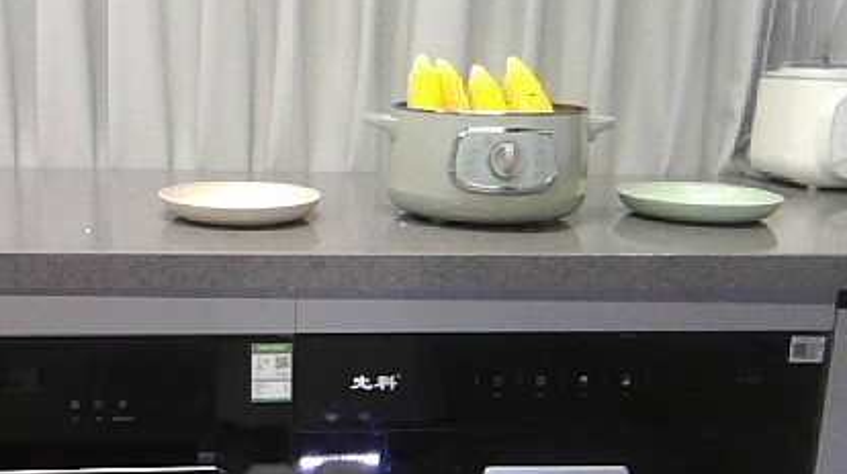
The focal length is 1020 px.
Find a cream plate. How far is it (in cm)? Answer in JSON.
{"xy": [246, 207], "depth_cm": 123.2}
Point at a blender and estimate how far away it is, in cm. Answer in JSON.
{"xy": [837, 115], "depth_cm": 141.6}
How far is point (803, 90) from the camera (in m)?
1.444
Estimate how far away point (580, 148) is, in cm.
116.2
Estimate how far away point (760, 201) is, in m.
1.201
